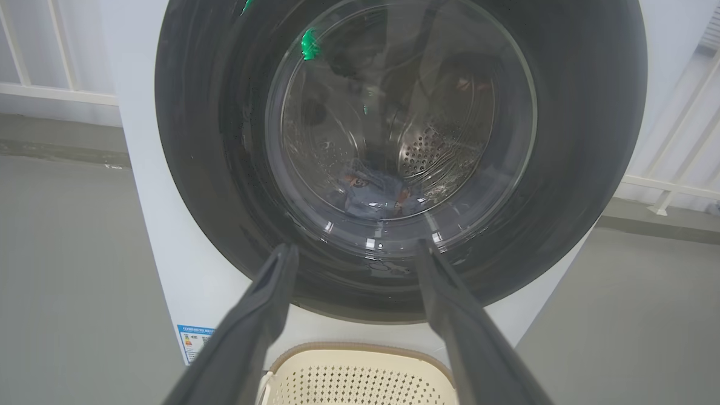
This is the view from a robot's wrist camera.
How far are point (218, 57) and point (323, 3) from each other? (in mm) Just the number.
103
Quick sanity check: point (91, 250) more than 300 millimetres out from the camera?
yes
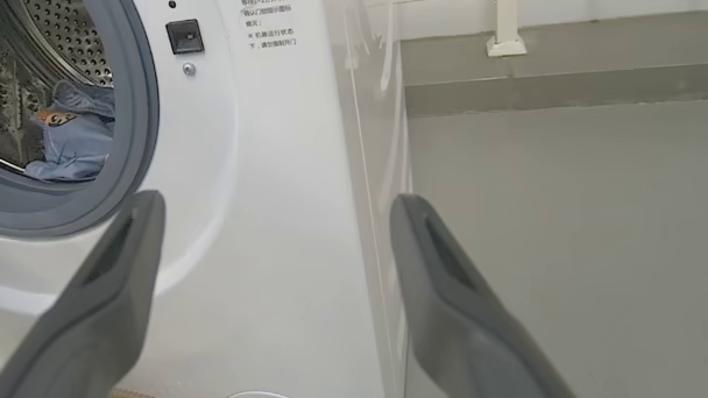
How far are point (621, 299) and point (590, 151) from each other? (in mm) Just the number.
325
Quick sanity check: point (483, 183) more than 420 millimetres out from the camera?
yes
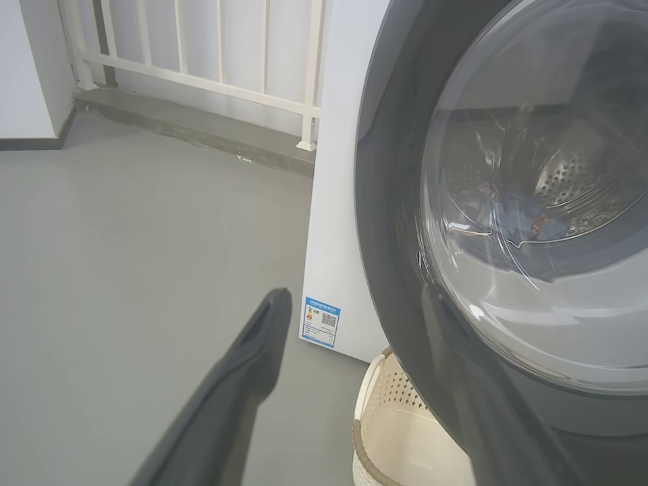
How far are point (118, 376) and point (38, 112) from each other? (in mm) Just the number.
902
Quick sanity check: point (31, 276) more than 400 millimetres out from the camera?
yes
